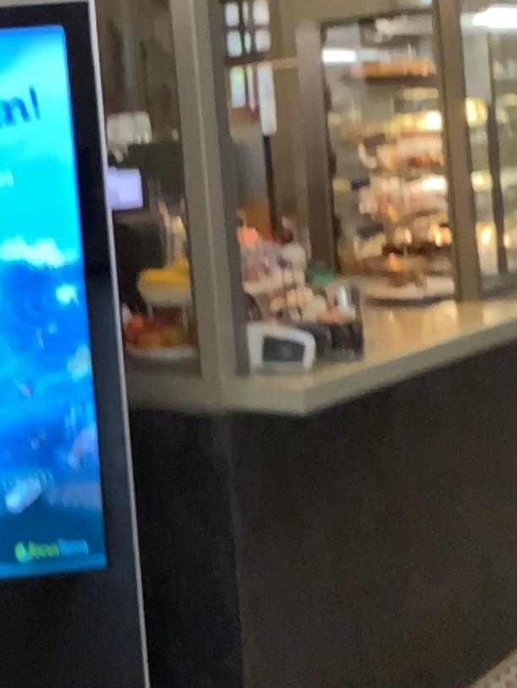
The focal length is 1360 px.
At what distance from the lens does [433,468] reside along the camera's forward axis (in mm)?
3719

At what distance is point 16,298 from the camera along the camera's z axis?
273 centimetres

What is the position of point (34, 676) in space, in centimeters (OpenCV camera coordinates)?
(-46, 67, 284)

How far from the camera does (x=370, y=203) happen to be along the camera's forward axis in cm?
402

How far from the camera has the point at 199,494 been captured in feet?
9.82

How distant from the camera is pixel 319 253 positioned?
417cm

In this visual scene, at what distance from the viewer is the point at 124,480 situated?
3.04m

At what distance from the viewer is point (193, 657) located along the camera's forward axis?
3.06 m

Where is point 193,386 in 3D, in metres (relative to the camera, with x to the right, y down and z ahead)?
(-0.14, 0.09, 2.97)

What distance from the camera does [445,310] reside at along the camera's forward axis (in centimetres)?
359

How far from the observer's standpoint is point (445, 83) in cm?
384
